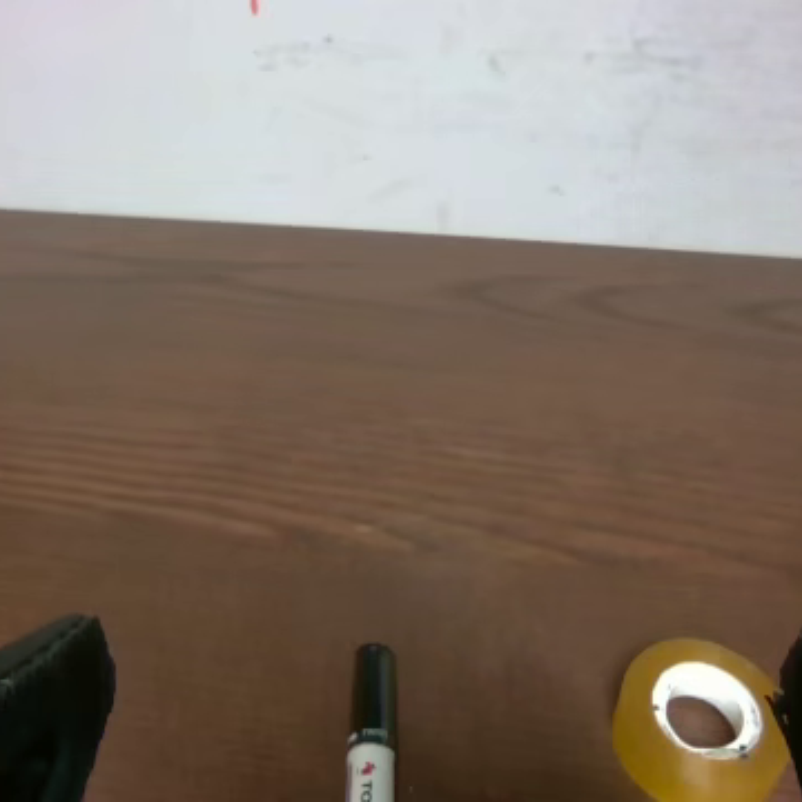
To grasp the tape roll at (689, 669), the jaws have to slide right.
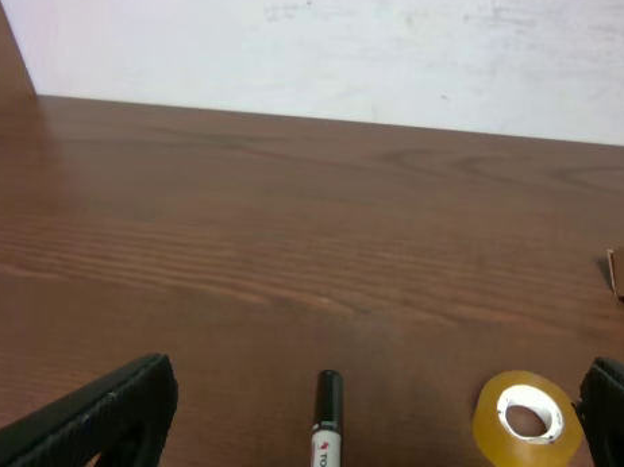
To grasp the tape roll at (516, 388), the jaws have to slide right.
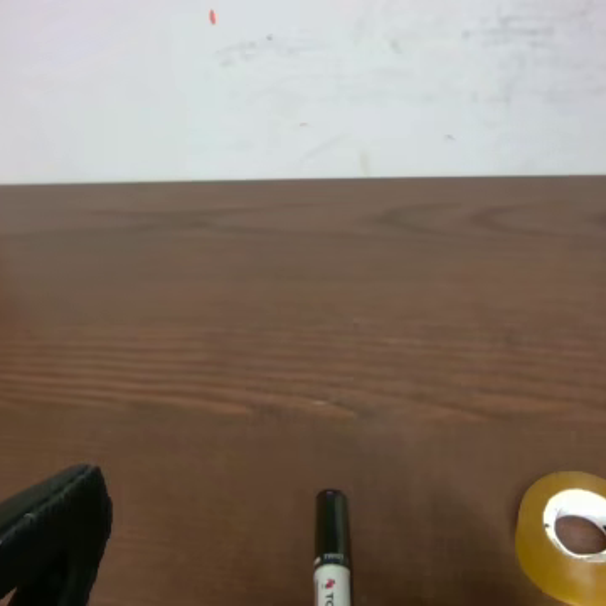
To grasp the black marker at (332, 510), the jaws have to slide left.
